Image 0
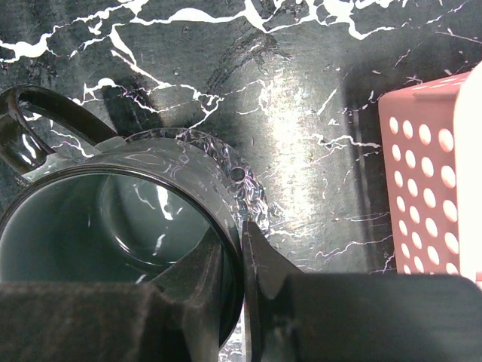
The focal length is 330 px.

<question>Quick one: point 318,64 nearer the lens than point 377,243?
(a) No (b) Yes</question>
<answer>(b) Yes</answer>
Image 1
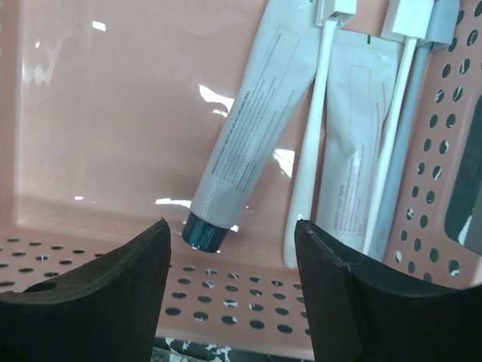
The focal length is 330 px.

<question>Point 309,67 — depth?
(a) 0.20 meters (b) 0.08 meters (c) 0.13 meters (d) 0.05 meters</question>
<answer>(a) 0.20 meters</answer>
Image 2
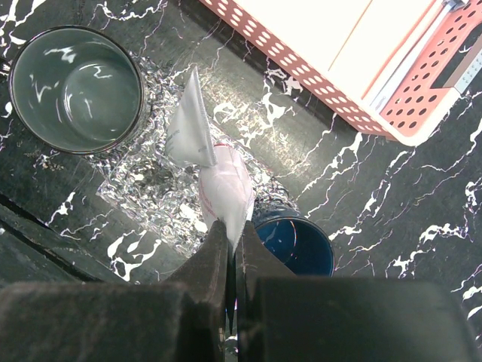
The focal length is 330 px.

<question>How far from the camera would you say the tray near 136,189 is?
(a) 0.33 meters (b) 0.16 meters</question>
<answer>(a) 0.33 meters</answer>
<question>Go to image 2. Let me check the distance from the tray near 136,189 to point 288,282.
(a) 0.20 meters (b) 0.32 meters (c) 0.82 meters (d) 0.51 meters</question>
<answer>(b) 0.32 meters</answer>
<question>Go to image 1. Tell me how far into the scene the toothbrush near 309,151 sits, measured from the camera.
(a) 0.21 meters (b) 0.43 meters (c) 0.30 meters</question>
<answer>(a) 0.21 meters</answer>
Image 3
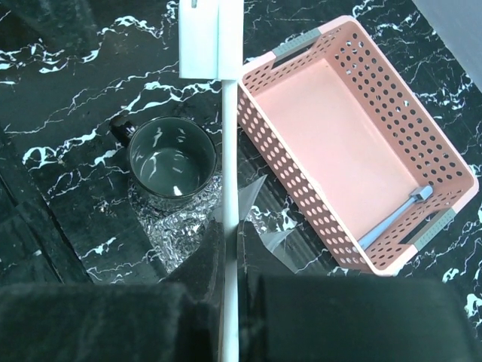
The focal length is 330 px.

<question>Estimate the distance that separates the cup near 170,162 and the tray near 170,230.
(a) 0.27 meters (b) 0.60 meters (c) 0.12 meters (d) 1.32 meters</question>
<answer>(c) 0.12 meters</answer>
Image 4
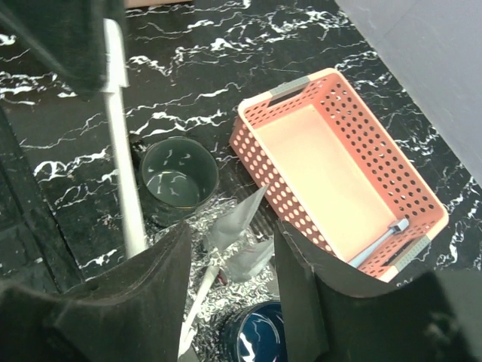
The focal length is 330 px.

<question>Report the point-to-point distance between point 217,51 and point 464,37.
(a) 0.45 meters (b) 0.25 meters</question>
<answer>(a) 0.45 meters</answer>
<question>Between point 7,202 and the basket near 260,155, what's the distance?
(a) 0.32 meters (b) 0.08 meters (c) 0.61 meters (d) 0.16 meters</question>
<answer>(a) 0.32 meters</answer>
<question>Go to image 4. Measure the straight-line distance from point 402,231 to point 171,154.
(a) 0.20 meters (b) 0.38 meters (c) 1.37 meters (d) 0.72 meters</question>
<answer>(b) 0.38 meters</answer>
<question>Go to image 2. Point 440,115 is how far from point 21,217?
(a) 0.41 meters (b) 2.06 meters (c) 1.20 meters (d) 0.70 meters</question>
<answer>(a) 0.41 meters</answer>
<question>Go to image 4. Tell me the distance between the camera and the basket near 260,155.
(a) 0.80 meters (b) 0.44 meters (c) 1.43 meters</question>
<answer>(b) 0.44 meters</answer>
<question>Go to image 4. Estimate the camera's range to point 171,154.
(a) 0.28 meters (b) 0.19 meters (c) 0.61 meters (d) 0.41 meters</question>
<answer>(d) 0.41 meters</answer>
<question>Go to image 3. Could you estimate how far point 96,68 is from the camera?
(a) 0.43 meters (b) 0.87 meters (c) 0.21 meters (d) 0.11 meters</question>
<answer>(a) 0.43 meters</answer>
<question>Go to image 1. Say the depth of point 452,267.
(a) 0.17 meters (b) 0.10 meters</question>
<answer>(a) 0.17 meters</answer>
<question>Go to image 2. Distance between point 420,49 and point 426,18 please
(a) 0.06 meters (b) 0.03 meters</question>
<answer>(b) 0.03 meters</answer>
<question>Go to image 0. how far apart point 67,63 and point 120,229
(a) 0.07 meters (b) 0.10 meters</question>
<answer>(b) 0.10 meters</answer>
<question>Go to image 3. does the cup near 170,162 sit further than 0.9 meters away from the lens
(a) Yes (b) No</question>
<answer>(b) No</answer>
